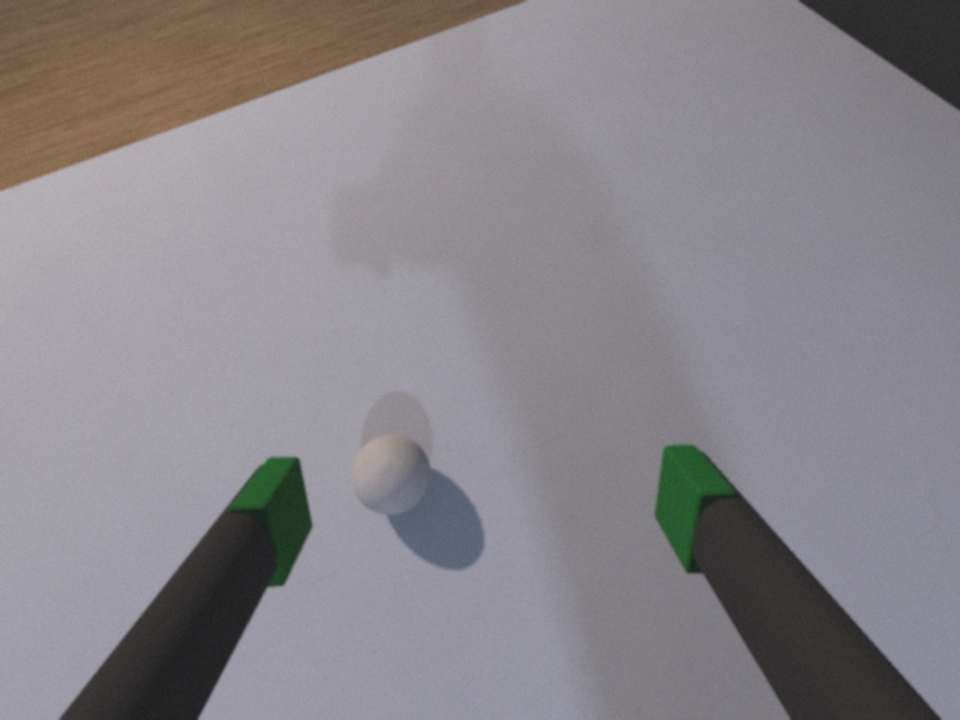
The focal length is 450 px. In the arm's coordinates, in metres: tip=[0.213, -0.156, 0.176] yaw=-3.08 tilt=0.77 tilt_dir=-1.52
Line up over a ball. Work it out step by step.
Ball: at (390, 474)
Spot straight below the gripper: (481, 523)
Offset right in the picture ≈ -0.046 m
Offset up in the picture ≈ 0.023 m
Picture right, in the arm's axes = (cos(yaw), sin(yaw)) = (cos(-3.08), sin(-3.08)) = (-0.998, -0.062)
Picture up, in the arm's axes = (-sin(yaw), cos(yaw)) = (0.062, -0.998)
Move = offset right · picture right + offset up · picture up = -0.046 · (-0.998, -0.062) + 0.023 · (0.062, -0.998) = (0.047, -0.020) m
Target = tip + move = (0.213, -0.156) + (0.047, -0.020) = (0.260, -0.176) m
Distance to move = √(0.047² + (-0.020)²) = 0.051 m
Already lined up (within 0.02 m)? 0.051 ≥ 0.02, so no
